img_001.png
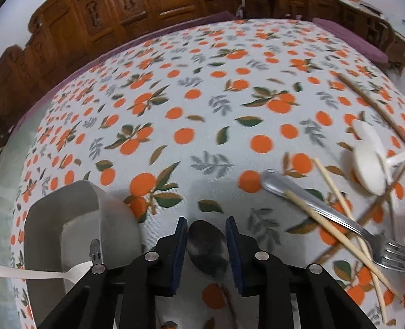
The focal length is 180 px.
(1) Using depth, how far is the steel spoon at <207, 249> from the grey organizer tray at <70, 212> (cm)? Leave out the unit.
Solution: 14.5
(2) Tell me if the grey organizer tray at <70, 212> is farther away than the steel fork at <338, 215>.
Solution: Yes
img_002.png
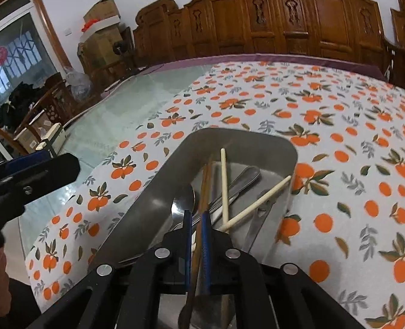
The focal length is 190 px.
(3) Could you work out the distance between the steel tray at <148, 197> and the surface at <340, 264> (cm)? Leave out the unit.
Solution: 19.5
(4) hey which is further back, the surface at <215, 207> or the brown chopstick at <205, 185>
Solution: brown chopstick at <205, 185>
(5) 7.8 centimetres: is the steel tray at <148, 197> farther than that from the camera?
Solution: Yes
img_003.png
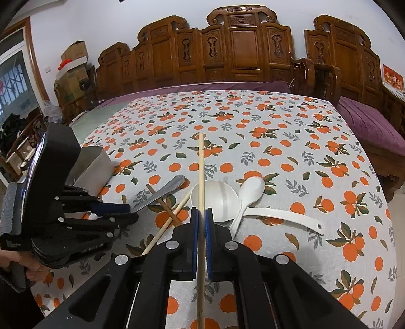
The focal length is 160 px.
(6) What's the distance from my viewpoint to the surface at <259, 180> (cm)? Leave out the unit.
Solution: 20.8
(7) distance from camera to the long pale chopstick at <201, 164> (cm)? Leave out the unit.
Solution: 14.9
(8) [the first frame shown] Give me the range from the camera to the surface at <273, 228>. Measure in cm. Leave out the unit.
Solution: 12.2
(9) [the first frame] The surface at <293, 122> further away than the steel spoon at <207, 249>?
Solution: Yes
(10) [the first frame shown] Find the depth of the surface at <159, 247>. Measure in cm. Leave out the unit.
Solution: 8.7
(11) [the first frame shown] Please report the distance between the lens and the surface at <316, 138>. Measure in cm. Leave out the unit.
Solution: 15.3
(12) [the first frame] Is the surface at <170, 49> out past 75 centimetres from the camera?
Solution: No
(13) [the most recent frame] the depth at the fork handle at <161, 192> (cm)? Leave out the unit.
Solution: 23.7
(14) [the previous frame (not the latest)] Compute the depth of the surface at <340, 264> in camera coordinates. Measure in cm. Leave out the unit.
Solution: 11.3
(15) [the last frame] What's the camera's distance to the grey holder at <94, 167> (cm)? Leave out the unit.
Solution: 24.3
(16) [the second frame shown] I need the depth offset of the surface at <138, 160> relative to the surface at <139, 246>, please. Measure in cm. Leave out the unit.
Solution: 13.2
